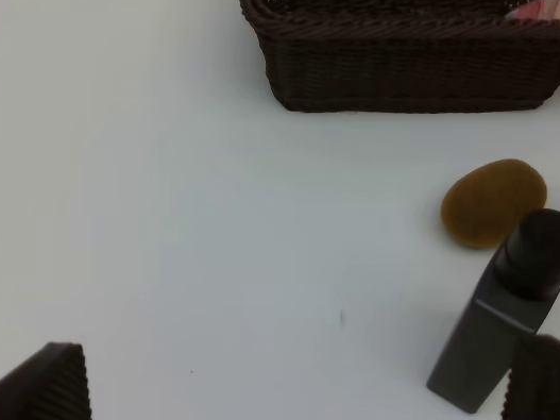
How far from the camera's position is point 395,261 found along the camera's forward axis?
503 millimetres

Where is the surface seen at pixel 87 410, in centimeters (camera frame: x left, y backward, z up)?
(3.6, -12.2, -3.8)

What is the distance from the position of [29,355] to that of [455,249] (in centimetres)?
32.4

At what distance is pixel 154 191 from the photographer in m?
0.539

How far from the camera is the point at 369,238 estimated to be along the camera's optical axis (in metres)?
0.516

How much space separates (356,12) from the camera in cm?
72.5

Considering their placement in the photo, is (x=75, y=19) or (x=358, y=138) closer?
(x=358, y=138)

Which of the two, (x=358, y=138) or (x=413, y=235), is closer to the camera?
(x=413, y=235)

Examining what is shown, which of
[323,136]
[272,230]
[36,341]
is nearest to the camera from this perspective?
[36,341]

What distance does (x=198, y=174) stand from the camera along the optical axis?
554 mm

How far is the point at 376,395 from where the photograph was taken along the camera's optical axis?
431 mm

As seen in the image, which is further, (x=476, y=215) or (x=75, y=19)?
(x=75, y=19)

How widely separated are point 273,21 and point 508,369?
0.435m

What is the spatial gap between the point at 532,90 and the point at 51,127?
1.436ft

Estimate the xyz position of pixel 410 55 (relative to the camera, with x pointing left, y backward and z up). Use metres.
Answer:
(-0.110, -0.543, 0.130)

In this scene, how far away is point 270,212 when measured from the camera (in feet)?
1.738

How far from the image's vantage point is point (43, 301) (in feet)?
1.528

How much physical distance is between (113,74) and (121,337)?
0.294 metres

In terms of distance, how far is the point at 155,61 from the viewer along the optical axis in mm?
652

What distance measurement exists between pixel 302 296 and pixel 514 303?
0.179m

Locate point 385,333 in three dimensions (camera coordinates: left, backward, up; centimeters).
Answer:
(-7.5, -46.1, -8.8)

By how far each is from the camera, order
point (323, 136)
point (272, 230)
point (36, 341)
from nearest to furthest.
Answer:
point (36, 341)
point (272, 230)
point (323, 136)

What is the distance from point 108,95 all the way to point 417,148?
0.294 m
